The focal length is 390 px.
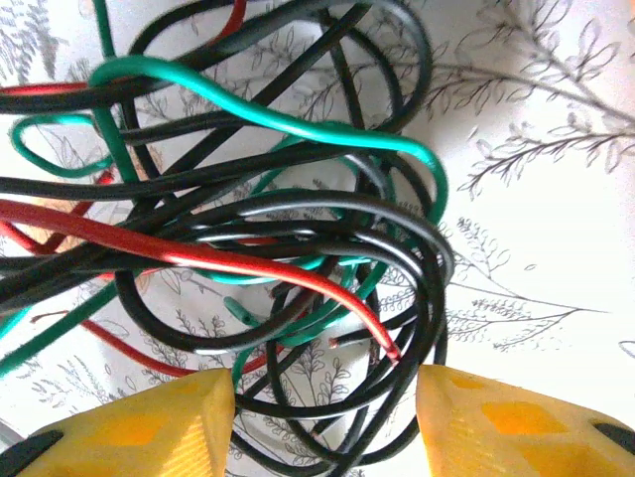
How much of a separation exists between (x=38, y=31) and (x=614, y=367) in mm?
229

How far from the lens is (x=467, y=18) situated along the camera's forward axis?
9.8 centimetres

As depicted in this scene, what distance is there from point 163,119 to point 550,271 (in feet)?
0.432

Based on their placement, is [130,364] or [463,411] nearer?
[463,411]

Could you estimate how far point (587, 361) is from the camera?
9.7 cm

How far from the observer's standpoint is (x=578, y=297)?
0.096 metres

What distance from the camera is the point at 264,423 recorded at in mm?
137

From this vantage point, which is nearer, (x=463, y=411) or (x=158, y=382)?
(x=463, y=411)

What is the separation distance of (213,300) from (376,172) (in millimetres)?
78

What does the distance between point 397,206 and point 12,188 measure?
0.259ft

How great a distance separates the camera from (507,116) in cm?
9.8

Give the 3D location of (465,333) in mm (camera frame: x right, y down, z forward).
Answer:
(41, 27, 108)

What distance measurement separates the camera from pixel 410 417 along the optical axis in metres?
0.117

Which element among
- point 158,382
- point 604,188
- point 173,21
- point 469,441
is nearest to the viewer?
point 469,441

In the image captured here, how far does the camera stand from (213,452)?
0.079 m

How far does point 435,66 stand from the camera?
0.103m

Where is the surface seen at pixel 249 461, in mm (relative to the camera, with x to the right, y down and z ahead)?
(-26, 82, 141)

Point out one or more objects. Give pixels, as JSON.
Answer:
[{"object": "cables", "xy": [278, 229]}]
